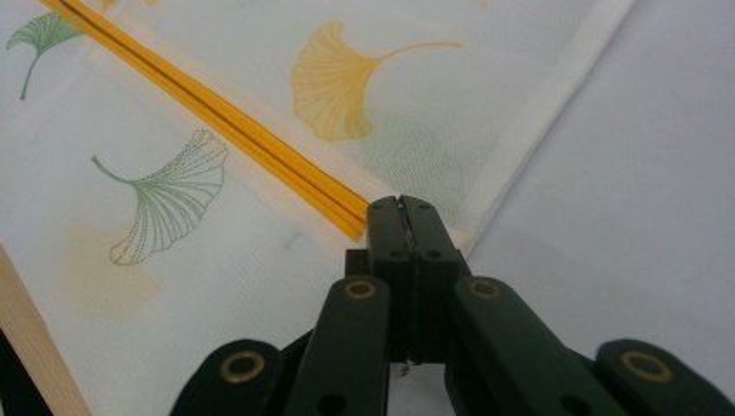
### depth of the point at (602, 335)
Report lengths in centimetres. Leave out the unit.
9.4

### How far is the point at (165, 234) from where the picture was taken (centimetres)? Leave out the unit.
13.0

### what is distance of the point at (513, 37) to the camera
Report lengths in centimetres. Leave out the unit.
12.8

